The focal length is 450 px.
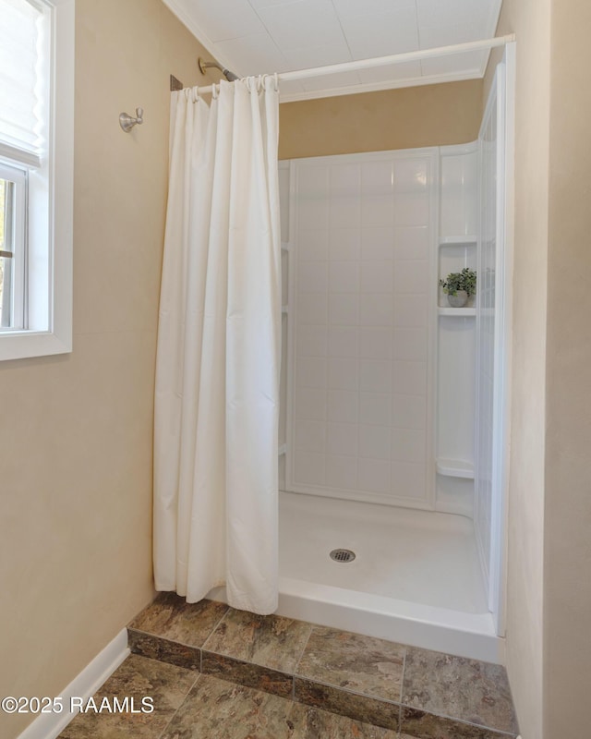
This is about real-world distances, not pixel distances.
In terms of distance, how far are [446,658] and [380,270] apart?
1.79m

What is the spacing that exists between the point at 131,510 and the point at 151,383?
46 cm

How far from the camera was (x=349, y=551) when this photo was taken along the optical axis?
2.15 metres

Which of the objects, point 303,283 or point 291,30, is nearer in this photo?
point 291,30

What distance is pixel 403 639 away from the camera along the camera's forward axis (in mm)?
1544

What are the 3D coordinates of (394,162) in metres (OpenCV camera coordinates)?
(0.53, -1.10, 2.39)

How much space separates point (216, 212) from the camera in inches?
63.5

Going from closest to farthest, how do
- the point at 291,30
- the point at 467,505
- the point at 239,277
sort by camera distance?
1. the point at 239,277
2. the point at 291,30
3. the point at 467,505

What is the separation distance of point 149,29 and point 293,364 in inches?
65.0

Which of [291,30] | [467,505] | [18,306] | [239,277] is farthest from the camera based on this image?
[467,505]

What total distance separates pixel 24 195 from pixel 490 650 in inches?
77.4

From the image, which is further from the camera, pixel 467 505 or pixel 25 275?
pixel 467 505

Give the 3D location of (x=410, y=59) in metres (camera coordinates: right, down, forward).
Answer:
(0.38, -1.03, 1.50)

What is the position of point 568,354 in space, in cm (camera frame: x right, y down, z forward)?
(61, -3, 100)

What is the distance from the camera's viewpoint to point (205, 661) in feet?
4.92

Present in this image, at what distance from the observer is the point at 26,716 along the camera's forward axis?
1.20m

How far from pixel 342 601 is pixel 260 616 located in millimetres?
313

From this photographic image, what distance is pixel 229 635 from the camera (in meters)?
1.57

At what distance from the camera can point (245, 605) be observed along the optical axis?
5.35ft

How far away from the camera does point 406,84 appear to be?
7.64 ft

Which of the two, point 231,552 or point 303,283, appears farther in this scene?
point 303,283

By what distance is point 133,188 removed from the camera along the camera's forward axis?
1.54 metres

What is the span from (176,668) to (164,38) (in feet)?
7.42
